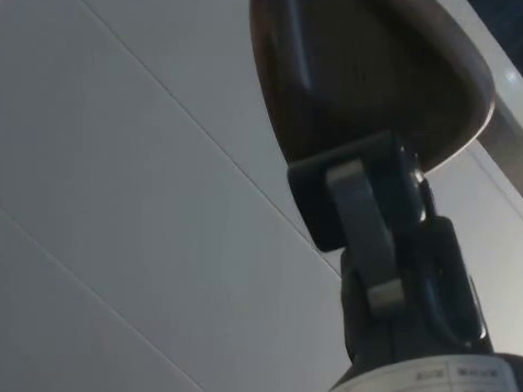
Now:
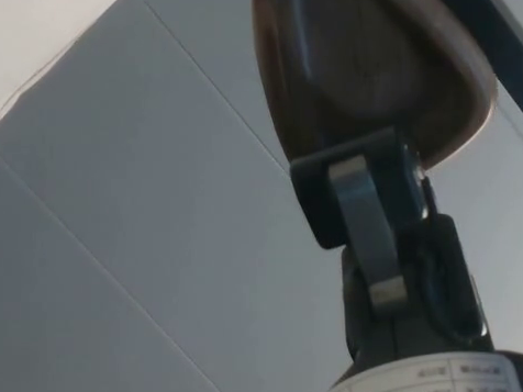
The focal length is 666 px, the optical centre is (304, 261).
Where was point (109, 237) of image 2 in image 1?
[27, 200]
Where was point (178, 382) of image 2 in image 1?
[109, 339]
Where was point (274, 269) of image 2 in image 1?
[196, 222]
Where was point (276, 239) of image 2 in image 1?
[196, 193]
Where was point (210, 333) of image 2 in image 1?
[137, 288]
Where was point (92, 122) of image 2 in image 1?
[0, 84]
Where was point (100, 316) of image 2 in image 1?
[24, 280]
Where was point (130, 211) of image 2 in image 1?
[46, 173]
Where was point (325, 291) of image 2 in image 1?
[247, 240]
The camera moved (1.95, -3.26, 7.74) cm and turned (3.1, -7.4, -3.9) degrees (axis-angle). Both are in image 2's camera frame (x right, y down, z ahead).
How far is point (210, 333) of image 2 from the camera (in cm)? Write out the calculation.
Same point in image 1: (137, 288)
Lens distortion: small
Corrected for the turn = (137, 288) rotated by (-3.1, 7.4, 3.9) degrees = (223, 315)
Parallax in y = 315 − 333 = -18 px
Pixels from centre = 315 − 261 = 54 px
Depth = (focal length × move down − pixels from centre × move ahead) / parallax = (666 × (-3.26) − 54 × 7.74) / (-18) = (-2171.16 − 417.96) / (-18) = -2589.12 / (-18) = 143.8 cm
